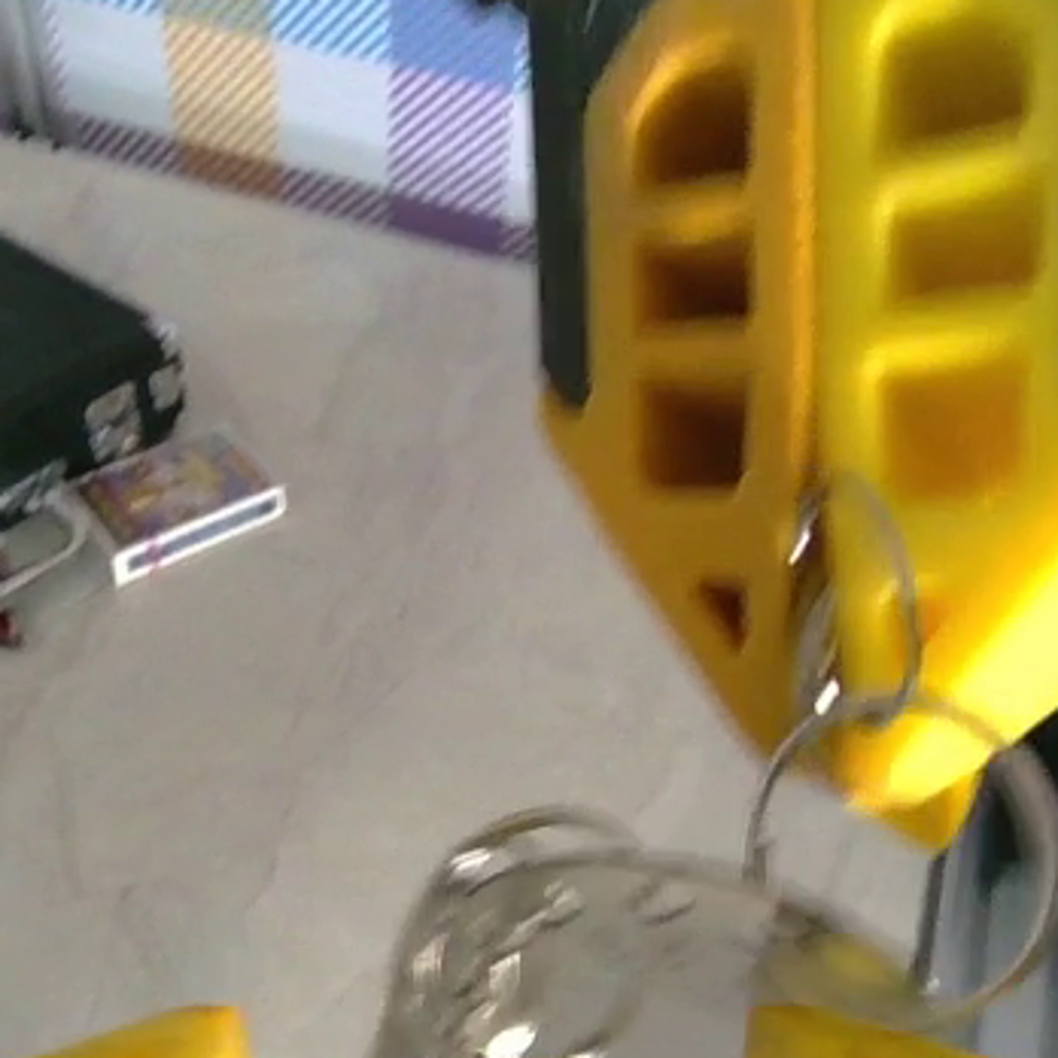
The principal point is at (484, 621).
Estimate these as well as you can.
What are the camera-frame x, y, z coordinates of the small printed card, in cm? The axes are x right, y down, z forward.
(-14.4, -5.9, 56.8)
